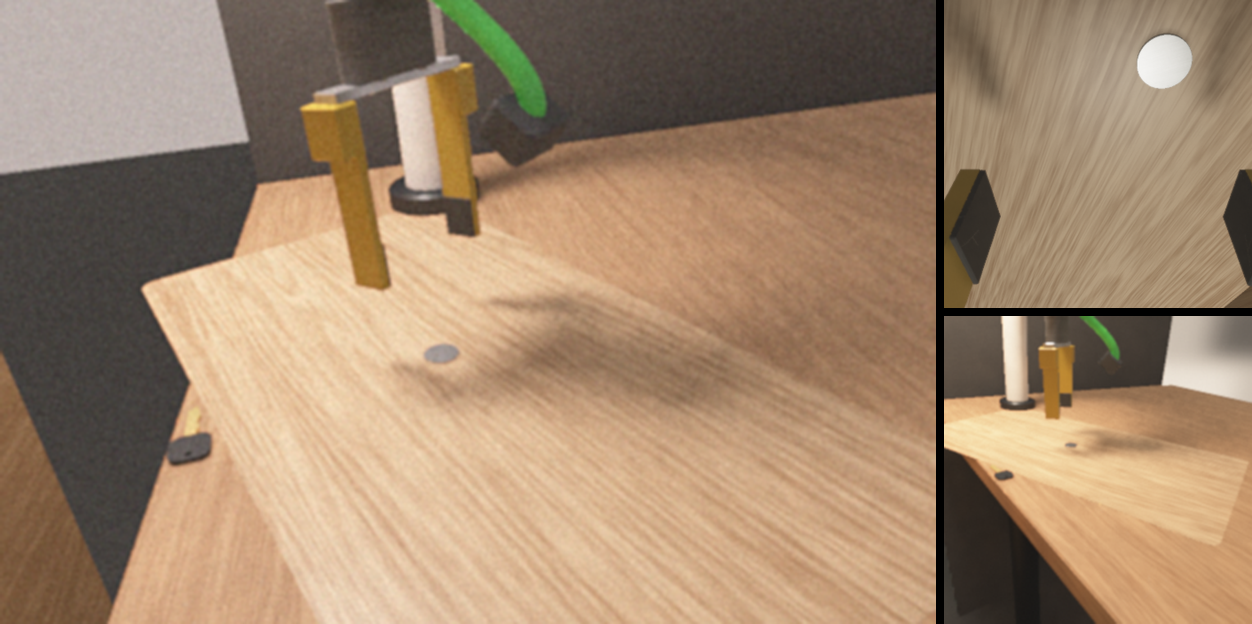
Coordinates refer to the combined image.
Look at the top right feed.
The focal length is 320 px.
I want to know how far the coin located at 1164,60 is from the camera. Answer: Roughly 13.4 centimetres.
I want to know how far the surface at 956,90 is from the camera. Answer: Roughly 14.7 centimetres.
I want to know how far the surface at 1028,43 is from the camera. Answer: Roughly 13.4 centimetres.
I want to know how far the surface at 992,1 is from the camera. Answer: Roughly 12.4 centimetres.
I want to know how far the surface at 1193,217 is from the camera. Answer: Roughly 19.3 centimetres.
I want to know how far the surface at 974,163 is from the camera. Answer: Roughly 17.1 centimetres.
